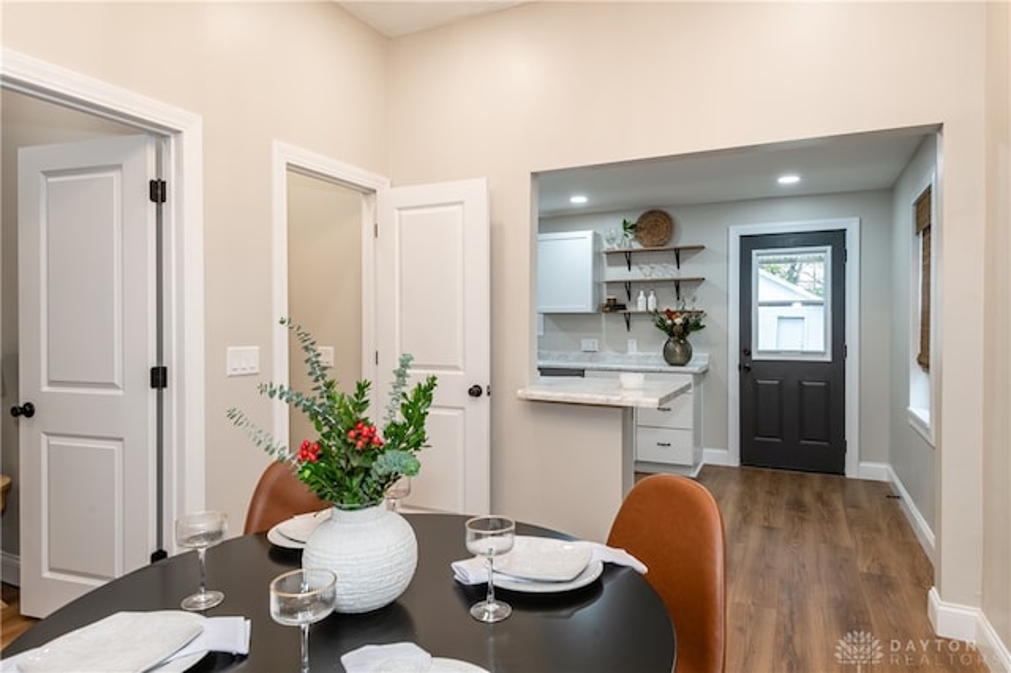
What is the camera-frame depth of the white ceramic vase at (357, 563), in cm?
107.6
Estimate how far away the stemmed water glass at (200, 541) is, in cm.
119.2
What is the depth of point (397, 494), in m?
1.604
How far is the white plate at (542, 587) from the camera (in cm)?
116.0
